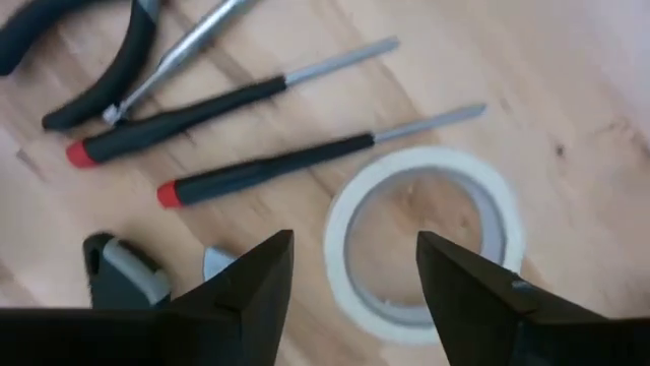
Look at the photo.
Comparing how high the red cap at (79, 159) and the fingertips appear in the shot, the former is higher.
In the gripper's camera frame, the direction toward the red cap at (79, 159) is up.
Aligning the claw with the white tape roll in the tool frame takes 0.03 metres to the right and 0.07 metres down.
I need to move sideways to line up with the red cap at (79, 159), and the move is 0.13 metres to the left.
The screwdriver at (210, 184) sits 0.08 metres from the gripper's fingertips.
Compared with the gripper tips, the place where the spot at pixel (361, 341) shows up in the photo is lower.
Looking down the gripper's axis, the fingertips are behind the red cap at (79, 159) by 0.05 metres.
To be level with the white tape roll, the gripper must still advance 0.03 metres.
